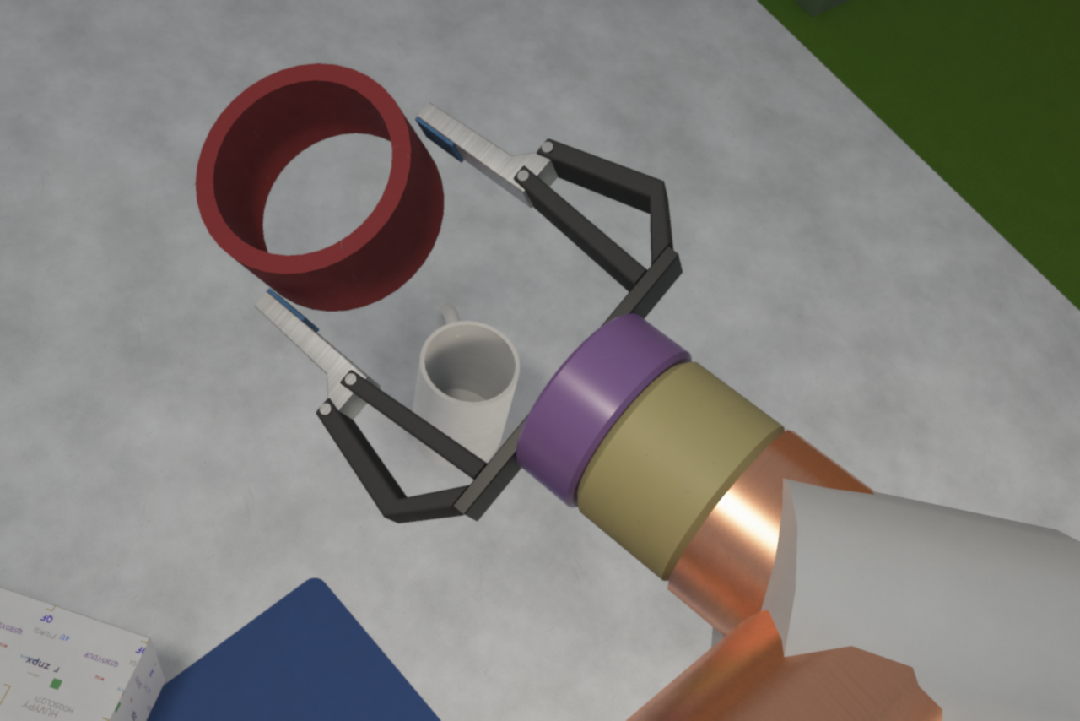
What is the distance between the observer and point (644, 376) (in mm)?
404

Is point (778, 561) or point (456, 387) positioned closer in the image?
point (778, 561)

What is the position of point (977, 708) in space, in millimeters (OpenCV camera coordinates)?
(132, 105, 351)

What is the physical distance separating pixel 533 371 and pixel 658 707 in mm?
538

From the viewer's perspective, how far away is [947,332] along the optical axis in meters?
0.955

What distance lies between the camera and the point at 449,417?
0.758 meters

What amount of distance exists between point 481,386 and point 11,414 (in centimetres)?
31.9

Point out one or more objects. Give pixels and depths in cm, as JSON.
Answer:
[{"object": "mug", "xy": [465, 376], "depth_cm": 83.1}]

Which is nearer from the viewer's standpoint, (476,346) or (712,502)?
(712,502)

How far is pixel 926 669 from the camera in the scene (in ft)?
1.145

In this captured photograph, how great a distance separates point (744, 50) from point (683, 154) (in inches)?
6.28

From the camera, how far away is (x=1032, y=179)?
7.216 ft

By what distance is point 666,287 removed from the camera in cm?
45.2

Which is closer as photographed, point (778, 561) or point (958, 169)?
point (778, 561)

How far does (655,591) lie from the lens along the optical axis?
0.790 meters

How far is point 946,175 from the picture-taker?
216.8 centimetres

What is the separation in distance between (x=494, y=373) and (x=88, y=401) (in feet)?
0.915

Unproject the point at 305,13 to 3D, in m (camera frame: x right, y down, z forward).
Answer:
(-0.209, -0.308, 1.032)
